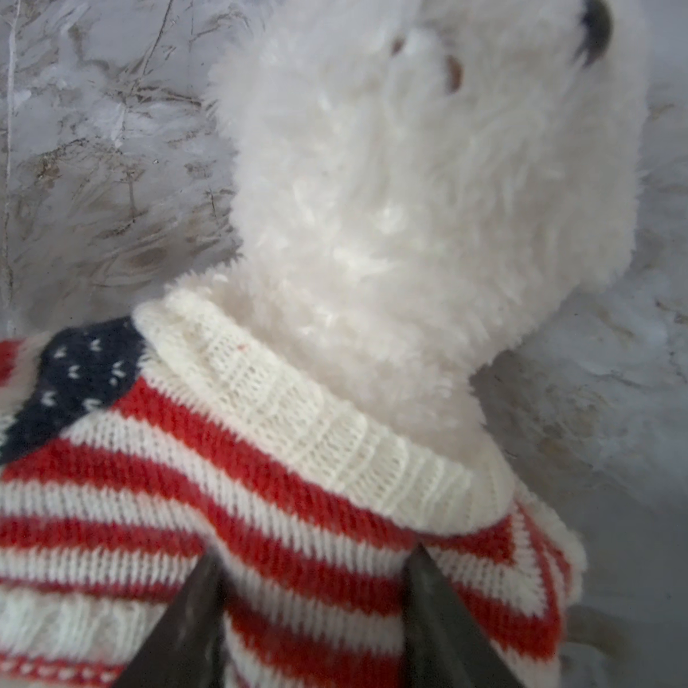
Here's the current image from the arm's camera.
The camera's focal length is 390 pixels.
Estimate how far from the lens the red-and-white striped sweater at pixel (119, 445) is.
Around 8.4 centimetres

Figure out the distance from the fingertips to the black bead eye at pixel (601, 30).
Around 11.9 centimetres

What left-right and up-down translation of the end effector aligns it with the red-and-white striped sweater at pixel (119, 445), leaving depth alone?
4.1 centimetres to the left, then 3.1 centimetres up

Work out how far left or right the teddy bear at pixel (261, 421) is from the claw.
1.0 centimetres to the left

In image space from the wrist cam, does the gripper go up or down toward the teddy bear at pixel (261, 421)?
Up

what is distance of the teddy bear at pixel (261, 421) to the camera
Around 7.8 centimetres

